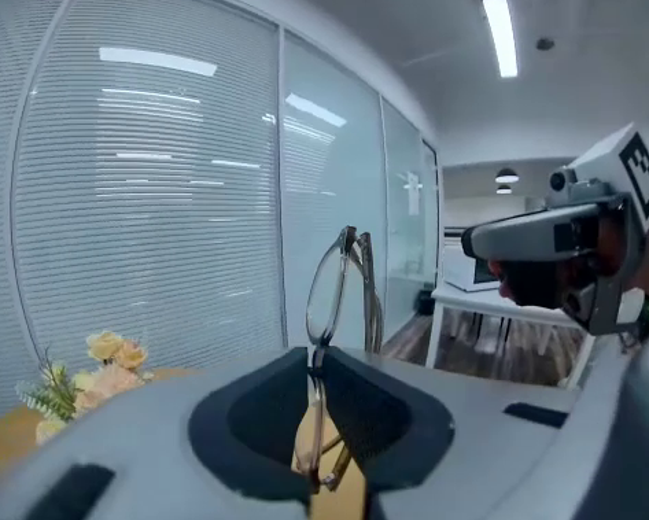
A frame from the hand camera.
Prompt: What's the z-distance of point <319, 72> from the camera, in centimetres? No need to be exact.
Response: Maybe 104 centimetres.

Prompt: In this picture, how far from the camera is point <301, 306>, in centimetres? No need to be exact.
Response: That's 112 centimetres.

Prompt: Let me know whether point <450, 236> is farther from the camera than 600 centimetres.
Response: No.

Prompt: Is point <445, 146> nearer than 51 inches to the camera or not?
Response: No.

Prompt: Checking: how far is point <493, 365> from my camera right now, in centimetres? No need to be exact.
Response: Maybe 138 centimetres.

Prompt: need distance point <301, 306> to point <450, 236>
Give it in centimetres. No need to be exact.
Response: They're about 374 centimetres apart.

